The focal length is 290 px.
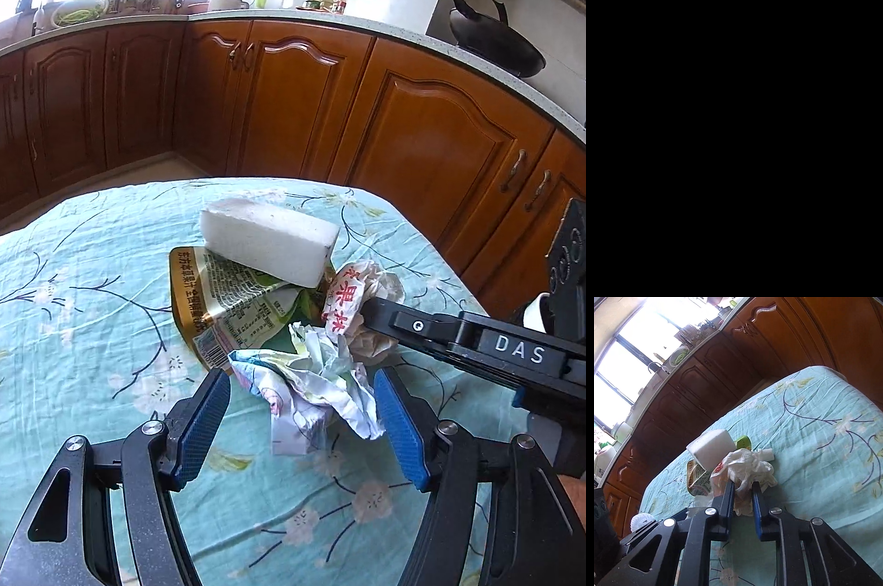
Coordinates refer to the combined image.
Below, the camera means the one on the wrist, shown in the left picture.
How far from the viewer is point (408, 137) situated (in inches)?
21.81

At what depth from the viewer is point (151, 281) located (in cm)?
18.7

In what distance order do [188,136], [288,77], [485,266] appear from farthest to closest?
[188,136]
[288,77]
[485,266]

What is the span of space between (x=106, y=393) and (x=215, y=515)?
0.284 feet

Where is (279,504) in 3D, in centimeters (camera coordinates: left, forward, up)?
(0.7, 11.4, -10.4)

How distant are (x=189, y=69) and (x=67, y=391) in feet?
4.215

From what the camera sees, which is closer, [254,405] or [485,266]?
[254,405]

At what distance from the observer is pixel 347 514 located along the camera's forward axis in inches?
4.51

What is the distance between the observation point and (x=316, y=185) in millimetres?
349

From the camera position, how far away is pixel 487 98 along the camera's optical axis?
37.9cm

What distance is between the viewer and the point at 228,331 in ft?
0.495

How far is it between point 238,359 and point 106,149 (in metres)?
1.309

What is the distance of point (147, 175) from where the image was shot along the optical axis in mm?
1115

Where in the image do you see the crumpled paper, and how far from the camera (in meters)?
[313,388], 0.114 meters

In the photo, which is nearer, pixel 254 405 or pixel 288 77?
pixel 254 405

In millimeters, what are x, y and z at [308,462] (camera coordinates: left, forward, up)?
(-8, 132, -89)

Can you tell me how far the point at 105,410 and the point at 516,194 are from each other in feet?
2.336

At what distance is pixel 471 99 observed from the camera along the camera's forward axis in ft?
1.330
